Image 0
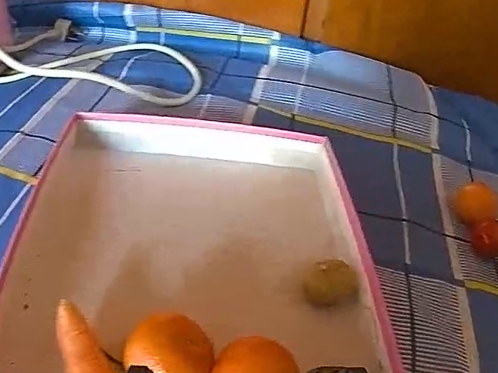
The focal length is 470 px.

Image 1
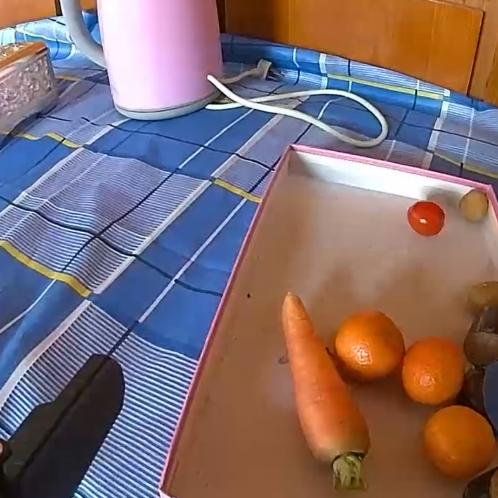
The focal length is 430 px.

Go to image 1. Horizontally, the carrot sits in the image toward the right.
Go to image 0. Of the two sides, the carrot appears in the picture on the left.
